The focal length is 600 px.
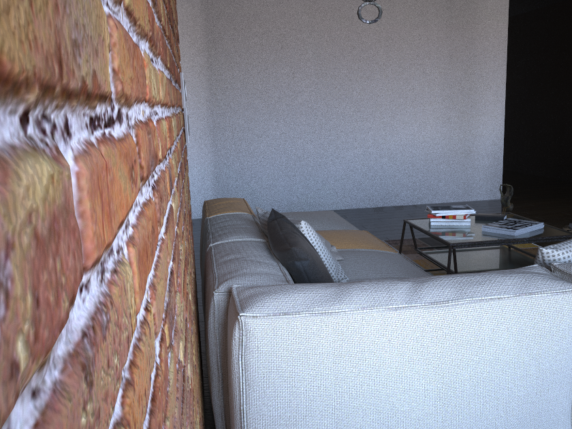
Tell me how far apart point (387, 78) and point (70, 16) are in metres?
6.87

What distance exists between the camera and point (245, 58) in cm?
656

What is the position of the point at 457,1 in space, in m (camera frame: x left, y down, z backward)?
(-1.89, -2.35, -6.80)

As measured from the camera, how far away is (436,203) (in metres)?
7.12

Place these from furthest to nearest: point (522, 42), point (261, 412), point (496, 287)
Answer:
point (522, 42) > point (496, 287) > point (261, 412)

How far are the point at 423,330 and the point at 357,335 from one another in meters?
0.19

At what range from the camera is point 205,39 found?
647cm

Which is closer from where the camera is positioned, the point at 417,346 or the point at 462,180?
the point at 417,346

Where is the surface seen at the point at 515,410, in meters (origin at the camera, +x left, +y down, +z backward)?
(-0.66, 0.57, -1.74)

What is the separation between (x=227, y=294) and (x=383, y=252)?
5.28 ft

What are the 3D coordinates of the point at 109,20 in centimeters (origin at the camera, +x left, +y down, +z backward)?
(10, -11, -35)

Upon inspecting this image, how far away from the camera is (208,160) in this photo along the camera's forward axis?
263 inches

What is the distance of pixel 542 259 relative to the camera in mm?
2081

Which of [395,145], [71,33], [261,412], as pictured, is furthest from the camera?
[395,145]

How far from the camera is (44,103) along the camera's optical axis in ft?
0.61

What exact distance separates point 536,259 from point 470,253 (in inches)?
75.3

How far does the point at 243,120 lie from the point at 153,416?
20.9 ft

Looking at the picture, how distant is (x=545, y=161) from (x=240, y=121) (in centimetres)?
492

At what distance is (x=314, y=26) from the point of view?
661 centimetres

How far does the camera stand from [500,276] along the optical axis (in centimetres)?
184

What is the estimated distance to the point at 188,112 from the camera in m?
6.57

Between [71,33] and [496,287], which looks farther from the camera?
[496,287]

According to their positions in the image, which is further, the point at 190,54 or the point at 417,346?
the point at 190,54
